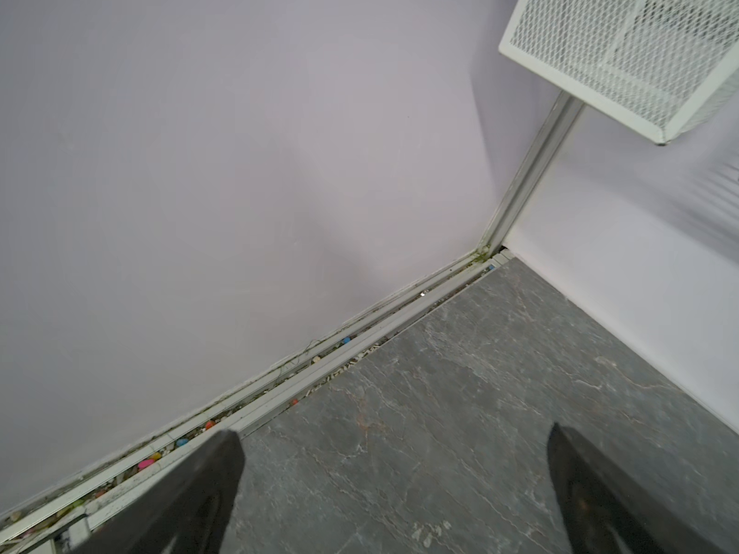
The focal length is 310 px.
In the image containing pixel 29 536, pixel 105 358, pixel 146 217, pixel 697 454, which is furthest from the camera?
pixel 697 454

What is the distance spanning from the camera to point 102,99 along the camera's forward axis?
148 millimetres

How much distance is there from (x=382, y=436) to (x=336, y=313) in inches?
6.10

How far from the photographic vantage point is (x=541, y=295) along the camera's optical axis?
0.51 meters

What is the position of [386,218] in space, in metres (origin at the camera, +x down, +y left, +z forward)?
(-0.062, -0.021, 0.352)

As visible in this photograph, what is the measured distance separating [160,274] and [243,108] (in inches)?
4.61

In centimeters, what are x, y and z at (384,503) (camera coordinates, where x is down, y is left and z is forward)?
(18.7, -1.4, 27.6)

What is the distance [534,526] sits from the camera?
0.932ft

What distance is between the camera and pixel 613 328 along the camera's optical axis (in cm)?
50.7

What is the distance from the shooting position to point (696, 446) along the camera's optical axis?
0.38 metres

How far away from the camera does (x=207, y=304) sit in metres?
0.26

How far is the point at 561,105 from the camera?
0.44 metres

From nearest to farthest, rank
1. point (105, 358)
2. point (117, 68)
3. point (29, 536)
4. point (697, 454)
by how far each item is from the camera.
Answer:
point (117, 68), point (105, 358), point (29, 536), point (697, 454)

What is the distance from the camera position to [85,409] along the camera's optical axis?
0.822 ft

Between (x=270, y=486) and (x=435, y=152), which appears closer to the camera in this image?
(x=270, y=486)

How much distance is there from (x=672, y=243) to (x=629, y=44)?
1.201 ft

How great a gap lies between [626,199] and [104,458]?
691 mm

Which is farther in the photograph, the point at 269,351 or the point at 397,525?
the point at 269,351

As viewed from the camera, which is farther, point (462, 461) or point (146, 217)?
point (462, 461)

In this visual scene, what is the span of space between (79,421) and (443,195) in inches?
16.17

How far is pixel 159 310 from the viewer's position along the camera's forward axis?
0.775 feet

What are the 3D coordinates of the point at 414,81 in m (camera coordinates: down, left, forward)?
(-0.149, -0.038, 0.251)
